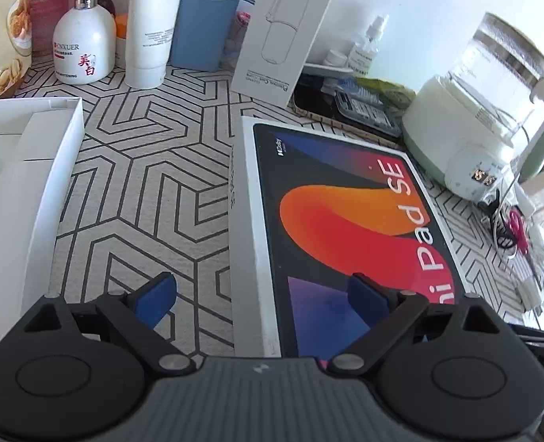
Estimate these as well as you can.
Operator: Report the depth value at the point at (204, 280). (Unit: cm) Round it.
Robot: 18cm
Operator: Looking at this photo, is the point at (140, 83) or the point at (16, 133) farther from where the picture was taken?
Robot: the point at (140, 83)
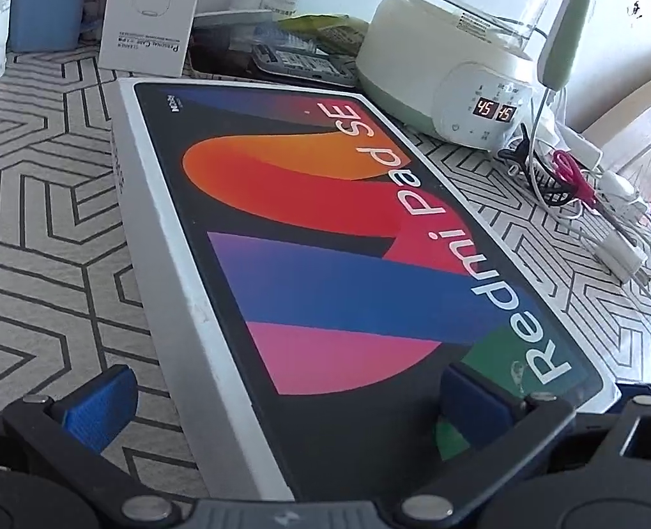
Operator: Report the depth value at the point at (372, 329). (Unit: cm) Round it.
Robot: 17cm
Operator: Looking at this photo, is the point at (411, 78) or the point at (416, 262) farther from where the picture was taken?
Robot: the point at (411, 78)
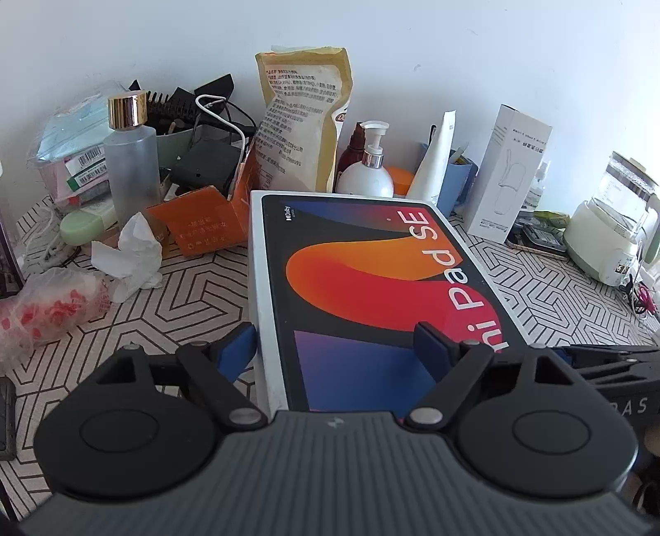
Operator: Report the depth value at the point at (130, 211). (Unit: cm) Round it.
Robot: 26cm
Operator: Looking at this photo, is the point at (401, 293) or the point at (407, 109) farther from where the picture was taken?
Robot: the point at (407, 109)
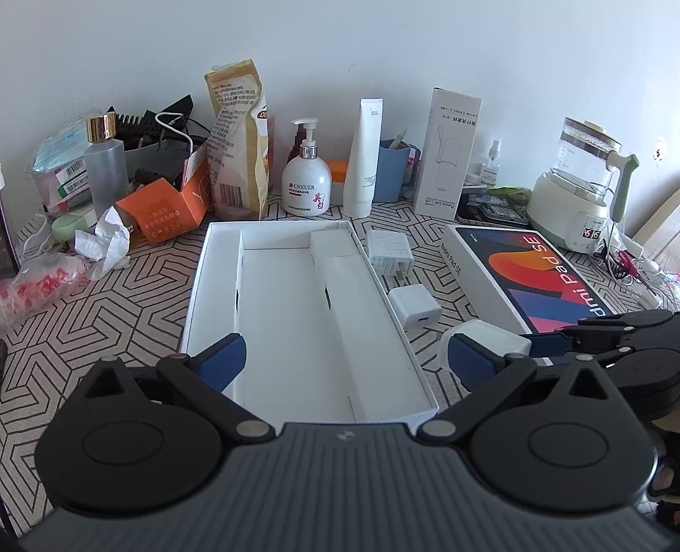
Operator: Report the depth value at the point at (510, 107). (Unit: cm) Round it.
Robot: 53cm
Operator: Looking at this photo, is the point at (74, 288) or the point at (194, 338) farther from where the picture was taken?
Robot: the point at (74, 288)
